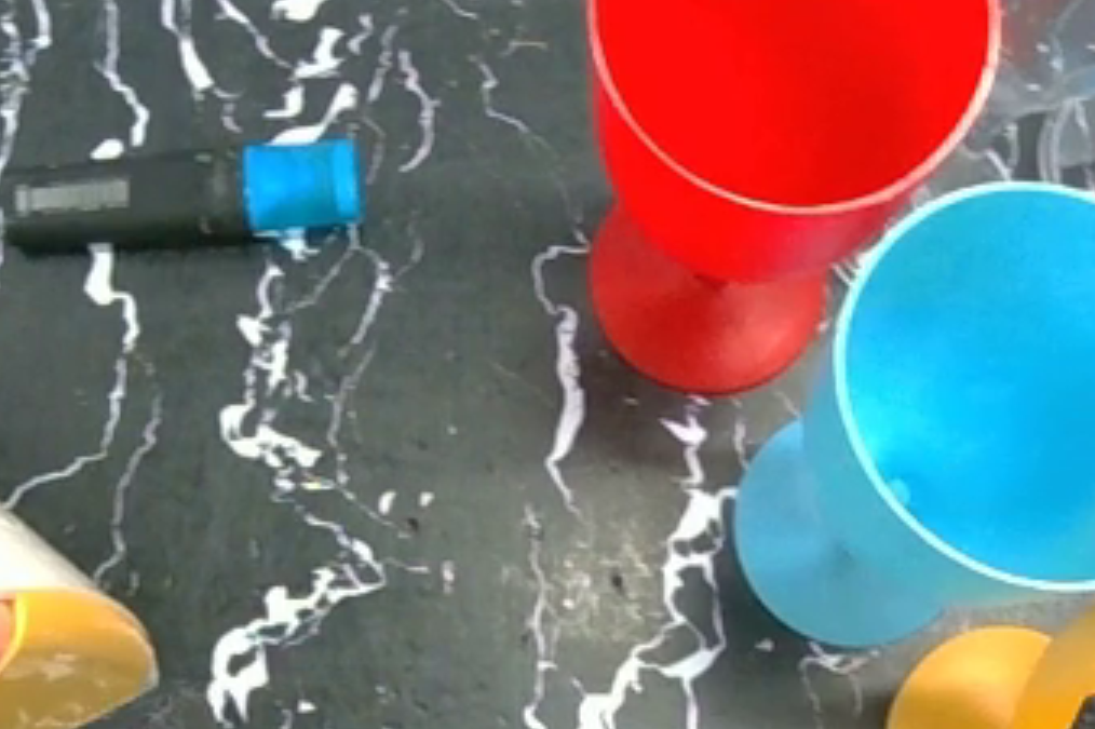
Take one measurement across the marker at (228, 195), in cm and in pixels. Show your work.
Physical size ≈ 10.6 cm
Opposite edges: (3, 216), (358, 183)
Size in pixels = sqrt((358 - 3)^2 + (216 - 183)^2) = 357 px
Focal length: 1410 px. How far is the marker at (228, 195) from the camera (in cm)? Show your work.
Depth = focal length * physical size / size in pixels = 1410 * 10.6 / 357 = 41.9 cm
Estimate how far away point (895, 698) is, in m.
0.427
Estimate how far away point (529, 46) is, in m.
0.449
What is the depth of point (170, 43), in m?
0.438
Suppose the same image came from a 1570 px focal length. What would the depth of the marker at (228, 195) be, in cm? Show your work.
Depth = focal length * physical size / size in pixels = 1570 * 10.6 / 357 = 46.6 cm
